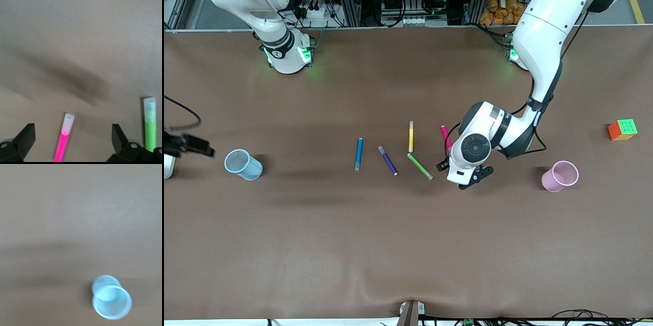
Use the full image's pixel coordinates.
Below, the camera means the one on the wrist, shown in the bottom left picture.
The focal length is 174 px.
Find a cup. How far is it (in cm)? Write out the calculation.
Location: (112, 303)
Edges: (94, 280), (124, 316)
Apparent size = sqrt((124 - 94)^2 + (316 - 280)^2) = 47 px
True size ≈ 13.3 cm
Distance = focal length * true size / apparent size = 174 * 13.3 / 47 = 49.2 cm
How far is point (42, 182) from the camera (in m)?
0.470
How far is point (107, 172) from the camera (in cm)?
44.8
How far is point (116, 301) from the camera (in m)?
0.494
